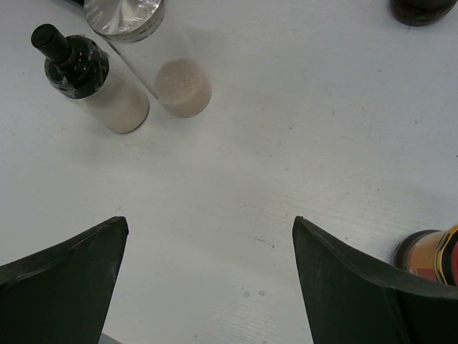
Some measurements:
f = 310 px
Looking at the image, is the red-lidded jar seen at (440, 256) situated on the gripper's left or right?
Right!
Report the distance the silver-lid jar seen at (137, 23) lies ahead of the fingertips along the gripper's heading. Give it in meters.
Looks like 0.162 meters.
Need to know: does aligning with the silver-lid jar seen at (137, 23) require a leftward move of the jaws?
Yes.
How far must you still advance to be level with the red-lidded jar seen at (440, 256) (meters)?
Roughly 0.008 meters ahead of the tips.
